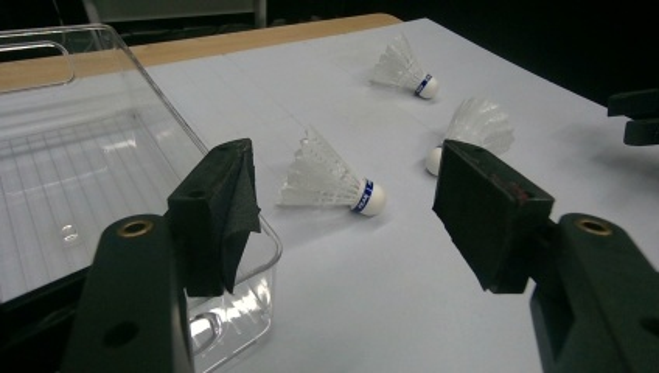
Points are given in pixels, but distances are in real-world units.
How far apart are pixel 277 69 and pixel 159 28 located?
6.295 ft

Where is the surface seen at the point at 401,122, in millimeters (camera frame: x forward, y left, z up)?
(368, -78, 71)

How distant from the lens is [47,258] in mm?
201

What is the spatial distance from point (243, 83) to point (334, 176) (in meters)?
0.205

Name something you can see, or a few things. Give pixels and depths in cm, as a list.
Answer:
- tray (179, 123): 19.1 cm

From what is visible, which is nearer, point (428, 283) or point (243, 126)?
point (428, 283)

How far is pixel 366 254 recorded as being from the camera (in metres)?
0.238

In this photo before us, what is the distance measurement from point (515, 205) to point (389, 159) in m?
0.246

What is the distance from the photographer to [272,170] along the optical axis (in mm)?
286

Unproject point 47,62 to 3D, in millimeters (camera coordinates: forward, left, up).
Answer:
(352, 298, 131)

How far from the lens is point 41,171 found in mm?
248

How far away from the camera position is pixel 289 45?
0.465 m

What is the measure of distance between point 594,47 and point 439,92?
31.5cm

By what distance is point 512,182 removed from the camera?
83 millimetres

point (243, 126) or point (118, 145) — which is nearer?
point (118, 145)

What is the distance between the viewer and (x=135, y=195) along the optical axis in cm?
24.5

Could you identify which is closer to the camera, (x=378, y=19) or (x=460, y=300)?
(x=460, y=300)

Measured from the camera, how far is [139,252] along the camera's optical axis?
0.217ft
